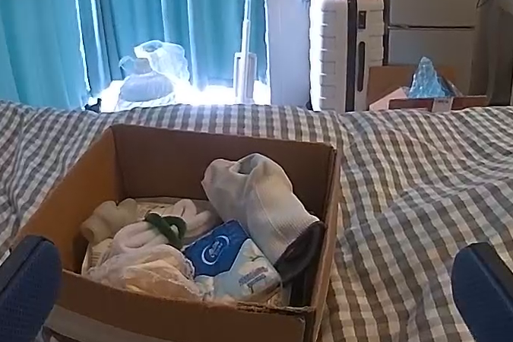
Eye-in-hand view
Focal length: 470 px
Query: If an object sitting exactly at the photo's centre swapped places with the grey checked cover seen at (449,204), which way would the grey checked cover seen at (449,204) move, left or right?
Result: Left
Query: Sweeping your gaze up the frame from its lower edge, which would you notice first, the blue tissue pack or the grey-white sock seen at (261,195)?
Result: The blue tissue pack
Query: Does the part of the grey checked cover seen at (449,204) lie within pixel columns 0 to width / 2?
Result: No
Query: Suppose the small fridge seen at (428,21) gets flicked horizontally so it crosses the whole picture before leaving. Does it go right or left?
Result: Left
